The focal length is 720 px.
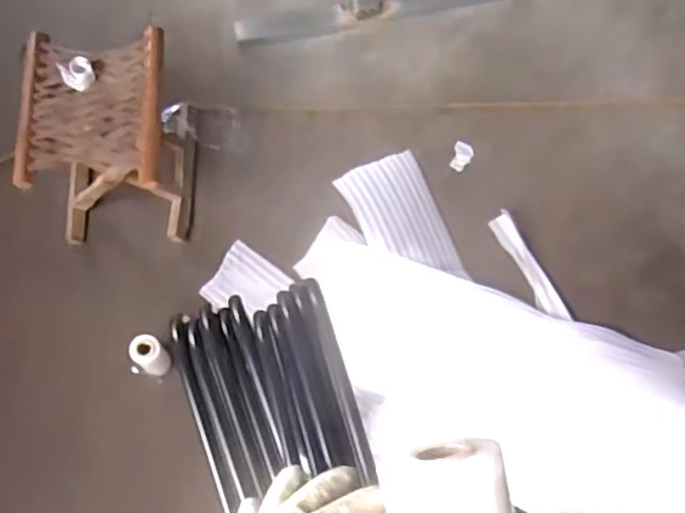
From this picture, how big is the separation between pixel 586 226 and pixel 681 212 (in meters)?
0.26

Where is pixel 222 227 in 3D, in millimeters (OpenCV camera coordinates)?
(-242, -57, 1464)

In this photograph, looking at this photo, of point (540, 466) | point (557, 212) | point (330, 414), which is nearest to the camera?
point (330, 414)

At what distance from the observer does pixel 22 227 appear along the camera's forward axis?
1.42 meters

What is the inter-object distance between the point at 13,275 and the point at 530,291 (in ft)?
3.31

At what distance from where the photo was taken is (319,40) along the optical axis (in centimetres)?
157.7

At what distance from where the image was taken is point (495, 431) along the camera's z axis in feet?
4.33

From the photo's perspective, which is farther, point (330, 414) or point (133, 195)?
point (133, 195)

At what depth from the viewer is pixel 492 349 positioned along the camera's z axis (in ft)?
4.46

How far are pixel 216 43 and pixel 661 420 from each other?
1.17m

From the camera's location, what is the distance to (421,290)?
1386mm

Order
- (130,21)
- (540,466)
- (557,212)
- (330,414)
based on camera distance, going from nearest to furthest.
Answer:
(330,414) → (540,466) → (557,212) → (130,21)

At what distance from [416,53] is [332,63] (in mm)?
184

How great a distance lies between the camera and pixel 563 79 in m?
1.62

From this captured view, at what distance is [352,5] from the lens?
5.249 feet

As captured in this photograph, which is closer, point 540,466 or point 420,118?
point 540,466

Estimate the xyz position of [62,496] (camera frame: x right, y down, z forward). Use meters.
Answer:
(-0.557, 0.477, 1.395)

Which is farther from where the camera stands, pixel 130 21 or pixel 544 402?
pixel 130 21

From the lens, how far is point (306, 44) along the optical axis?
156.9 cm

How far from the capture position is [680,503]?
4.046 feet

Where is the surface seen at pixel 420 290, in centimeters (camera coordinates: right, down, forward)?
(15.0, 6.7, 138.7)

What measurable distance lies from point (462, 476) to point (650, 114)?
1.41 m

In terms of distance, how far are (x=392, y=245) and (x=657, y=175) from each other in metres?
0.62
